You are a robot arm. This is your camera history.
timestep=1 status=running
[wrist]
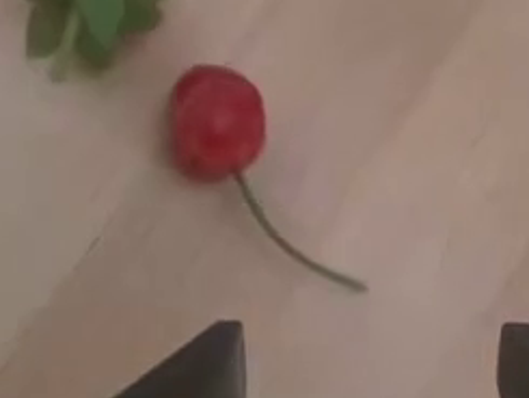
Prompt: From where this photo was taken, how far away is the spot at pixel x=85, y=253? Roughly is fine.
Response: 7in

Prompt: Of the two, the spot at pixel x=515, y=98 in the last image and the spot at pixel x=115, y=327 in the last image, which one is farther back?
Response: the spot at pixel x=515, y=98 in the last image

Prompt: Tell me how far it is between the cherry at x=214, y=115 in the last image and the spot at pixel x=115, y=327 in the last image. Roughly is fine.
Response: 2in

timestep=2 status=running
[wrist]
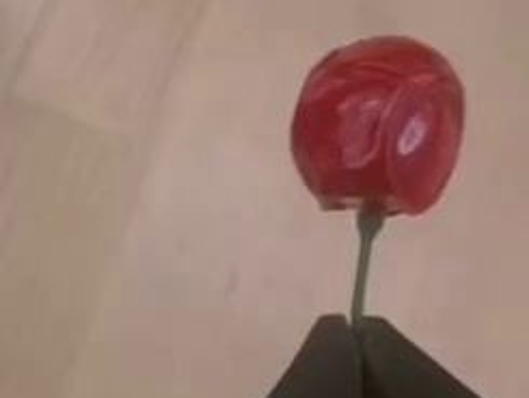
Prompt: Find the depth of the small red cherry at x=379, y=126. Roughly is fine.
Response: 4in

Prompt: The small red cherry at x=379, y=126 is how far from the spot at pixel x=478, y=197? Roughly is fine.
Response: 6in

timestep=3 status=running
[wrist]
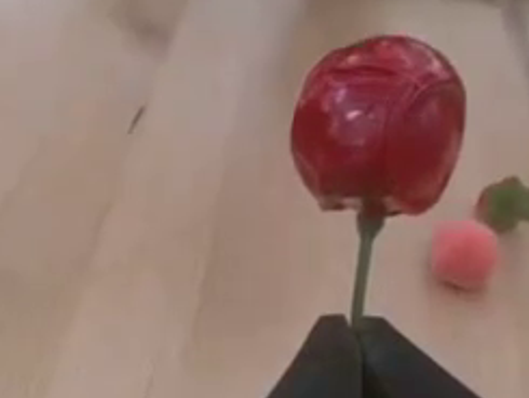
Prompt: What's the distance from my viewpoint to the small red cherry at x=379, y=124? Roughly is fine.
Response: 4in

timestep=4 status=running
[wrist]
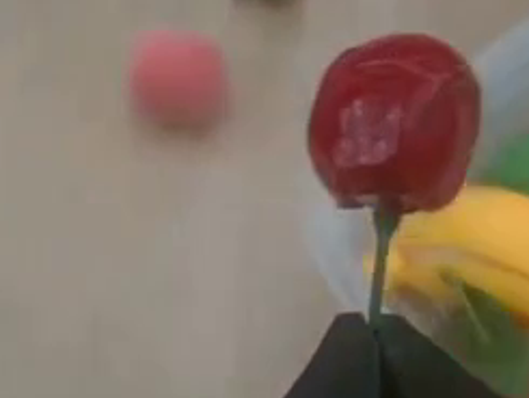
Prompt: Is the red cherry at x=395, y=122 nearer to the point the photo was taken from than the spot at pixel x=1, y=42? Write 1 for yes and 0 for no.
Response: 1

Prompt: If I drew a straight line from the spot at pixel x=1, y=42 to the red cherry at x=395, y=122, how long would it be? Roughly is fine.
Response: 7in

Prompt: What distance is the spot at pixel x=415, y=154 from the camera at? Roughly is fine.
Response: 4in

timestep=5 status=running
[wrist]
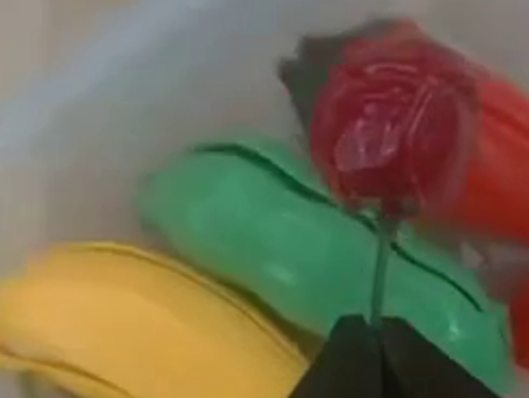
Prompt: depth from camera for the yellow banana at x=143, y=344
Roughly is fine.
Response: 5in

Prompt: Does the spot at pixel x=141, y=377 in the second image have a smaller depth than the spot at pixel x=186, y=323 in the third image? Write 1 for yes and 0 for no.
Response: 1

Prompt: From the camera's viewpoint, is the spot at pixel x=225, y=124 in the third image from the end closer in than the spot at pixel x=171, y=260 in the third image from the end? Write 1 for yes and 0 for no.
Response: 0

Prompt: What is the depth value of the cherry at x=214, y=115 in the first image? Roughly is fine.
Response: 6in

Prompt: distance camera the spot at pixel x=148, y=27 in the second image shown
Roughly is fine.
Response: 9in

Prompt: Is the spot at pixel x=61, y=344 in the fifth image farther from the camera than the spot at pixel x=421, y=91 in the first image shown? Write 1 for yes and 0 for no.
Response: 0

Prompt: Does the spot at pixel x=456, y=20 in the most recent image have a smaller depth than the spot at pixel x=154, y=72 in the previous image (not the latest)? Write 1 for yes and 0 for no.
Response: 1

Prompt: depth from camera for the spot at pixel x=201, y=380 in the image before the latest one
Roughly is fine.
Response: 8in

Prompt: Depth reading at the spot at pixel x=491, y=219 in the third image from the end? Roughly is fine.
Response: 14in

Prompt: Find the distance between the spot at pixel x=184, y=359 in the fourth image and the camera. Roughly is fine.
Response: 8in

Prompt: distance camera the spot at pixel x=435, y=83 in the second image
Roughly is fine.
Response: 4in

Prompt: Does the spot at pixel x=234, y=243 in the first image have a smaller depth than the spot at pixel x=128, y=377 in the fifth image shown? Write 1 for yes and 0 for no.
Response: 0

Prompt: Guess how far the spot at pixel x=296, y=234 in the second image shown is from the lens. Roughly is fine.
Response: 9in

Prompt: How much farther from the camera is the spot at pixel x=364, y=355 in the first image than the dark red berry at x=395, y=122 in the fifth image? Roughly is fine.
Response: 2in

